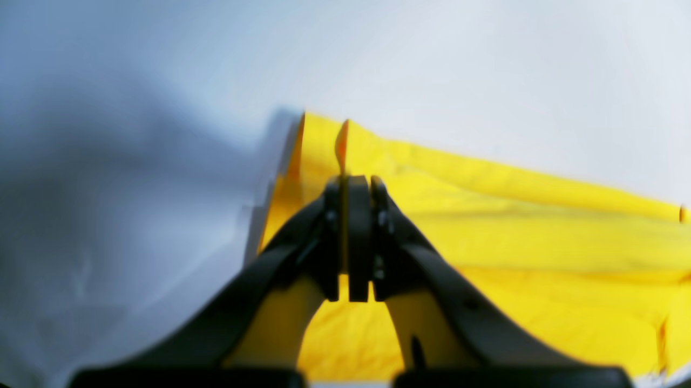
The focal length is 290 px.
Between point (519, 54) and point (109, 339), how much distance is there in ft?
1.38

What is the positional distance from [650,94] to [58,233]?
1.868ft

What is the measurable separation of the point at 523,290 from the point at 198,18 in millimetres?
345

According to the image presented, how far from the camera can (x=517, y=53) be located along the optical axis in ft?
0.96

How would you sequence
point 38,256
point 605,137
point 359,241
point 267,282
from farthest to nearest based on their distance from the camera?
point 605,137
point 38,256
point 359,241
point 267,282

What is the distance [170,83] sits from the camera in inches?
8.69

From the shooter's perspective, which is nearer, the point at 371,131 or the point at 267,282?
the point at 267,282

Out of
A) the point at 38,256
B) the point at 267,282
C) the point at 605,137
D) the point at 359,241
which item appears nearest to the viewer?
the point at 267,282

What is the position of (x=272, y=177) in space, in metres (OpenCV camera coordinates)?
(-0.061, -0.016, 0.226)

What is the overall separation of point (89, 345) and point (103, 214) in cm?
8.6

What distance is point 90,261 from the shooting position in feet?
0.64

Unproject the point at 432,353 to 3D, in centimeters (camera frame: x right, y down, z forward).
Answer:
(1.9, 3.6, 6.7)

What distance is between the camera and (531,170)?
0.27 meters

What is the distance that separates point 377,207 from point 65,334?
9.11 inches

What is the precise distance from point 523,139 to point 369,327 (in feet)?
0.74

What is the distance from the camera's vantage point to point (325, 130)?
0.760 ft

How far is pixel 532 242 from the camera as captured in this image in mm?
240

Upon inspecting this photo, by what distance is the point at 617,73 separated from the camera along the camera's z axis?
0.32 m

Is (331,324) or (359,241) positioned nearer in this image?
(359,241)

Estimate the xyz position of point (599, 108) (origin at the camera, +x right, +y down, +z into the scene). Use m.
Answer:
(0.261, -0.093, 0.305)

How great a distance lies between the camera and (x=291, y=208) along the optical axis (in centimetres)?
22.4

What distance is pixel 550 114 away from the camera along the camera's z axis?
0.29m

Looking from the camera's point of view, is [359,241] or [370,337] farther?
[370,337]
